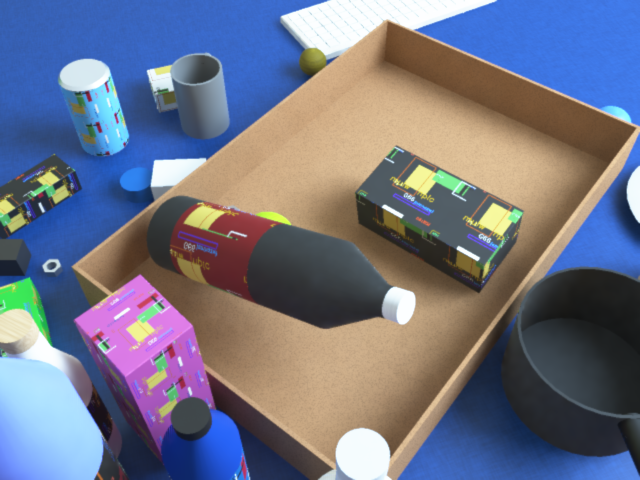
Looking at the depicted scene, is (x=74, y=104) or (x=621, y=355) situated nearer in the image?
(x=621, y=355)

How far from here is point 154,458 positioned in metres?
0.694

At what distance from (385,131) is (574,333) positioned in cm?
39.0

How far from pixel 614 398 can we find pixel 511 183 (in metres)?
0.319

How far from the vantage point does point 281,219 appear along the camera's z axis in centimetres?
80.7

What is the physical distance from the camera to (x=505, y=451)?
0.696 metres

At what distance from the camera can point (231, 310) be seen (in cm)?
80.2

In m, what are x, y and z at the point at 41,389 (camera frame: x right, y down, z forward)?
(-0.185, 0.099, 0.457)

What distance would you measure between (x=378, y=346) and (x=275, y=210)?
0.238 m

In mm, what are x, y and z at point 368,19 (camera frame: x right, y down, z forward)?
(81, -369, 1153)

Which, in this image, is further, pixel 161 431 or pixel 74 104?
pixel 74 104

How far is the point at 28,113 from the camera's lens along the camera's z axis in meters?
1.029

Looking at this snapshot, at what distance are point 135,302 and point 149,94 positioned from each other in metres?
0.561

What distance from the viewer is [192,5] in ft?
3.964

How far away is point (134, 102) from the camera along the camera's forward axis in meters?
1.043

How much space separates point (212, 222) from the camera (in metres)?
0.720

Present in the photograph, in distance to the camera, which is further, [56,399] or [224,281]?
[224,281]
